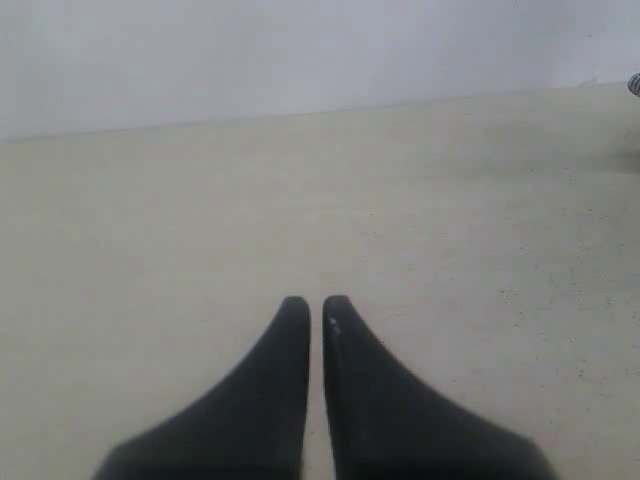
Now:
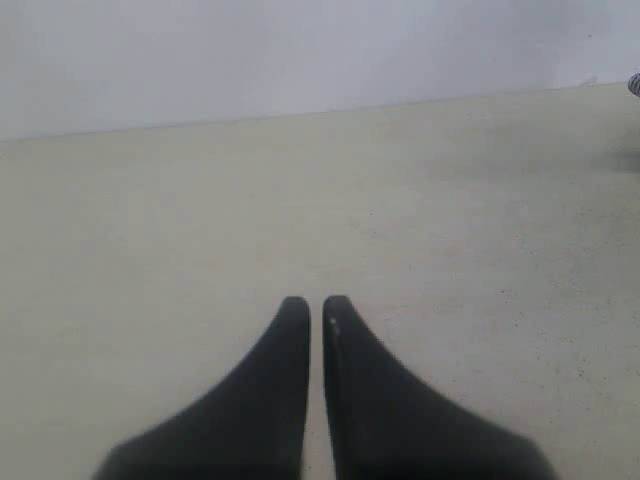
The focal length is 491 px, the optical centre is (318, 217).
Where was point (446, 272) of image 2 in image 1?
[446, 272]
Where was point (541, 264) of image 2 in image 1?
[541, 264]
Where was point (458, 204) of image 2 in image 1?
[458, 204]
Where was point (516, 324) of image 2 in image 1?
[516, 324]
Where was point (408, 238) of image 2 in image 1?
[408, 239]
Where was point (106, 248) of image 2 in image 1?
[107, 249]
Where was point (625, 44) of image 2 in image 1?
[626, 44]
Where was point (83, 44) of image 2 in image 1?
[84, 46]
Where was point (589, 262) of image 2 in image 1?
[589, 262]
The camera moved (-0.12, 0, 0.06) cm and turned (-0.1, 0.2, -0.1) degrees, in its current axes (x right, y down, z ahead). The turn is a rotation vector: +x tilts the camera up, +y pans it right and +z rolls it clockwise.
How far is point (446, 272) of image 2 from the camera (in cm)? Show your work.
Same point in image 1: (446, 272)
Lens distortion: small
With the camera's turn undone = (446, 272) rotated by (0.1, -0.2, 0.1) degrees = (444, 271)
Parallax in x = 444 - 446 = -2 px, too small to triangulate
Estimated depth: about 36.5 cm
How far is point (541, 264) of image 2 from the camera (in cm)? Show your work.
Same point in image 1: (541, 264)
Lens distortion: small
With the camera's turn undone = (541, 264) rotated by (0.1, -0.2, 0.1) degrees = (539, 263)
Parallax in x = 539 - 541 = -2 px, too small to triangulate
Estimated depth: about 36.5 cm
